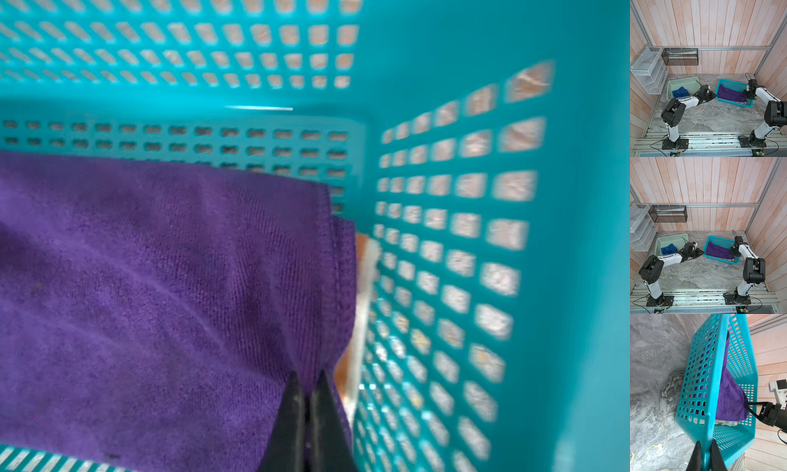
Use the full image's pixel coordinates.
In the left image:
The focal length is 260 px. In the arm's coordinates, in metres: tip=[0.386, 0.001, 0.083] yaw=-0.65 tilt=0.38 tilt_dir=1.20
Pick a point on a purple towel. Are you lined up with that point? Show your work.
Purple towel: pixel (129, 286)
Going straight down, the gripper lands at: (312, 332)
Offset right in the image: about -0.089 m
Offset up in the image: about 0.021 m
Image right, in the arm's axes = (cos(yaw), sin(yaw)) = (cos(-0.65), sin(-0.65)) = (0.796, -0.605)
Image up, in the arm's axes = (-sin(yaw), cos(yaw)) = (0.605, 0.796)
Move = offset right * image right + offset up * image up = -0.089 * (0.796, -0.605) + 0.021 * (0.605, 0.796) = (-0.058, 0.071) m
Goal = tip + move = (0.386, 0.001) + (-0.058, 0.071) = (0.328, 0.072) m
Distance to move = sqrt((-0.058)^2 + 0.071^2) = 0.092 m
Lined up (within 0.02 m)? 0.092 >= 0.02, so no
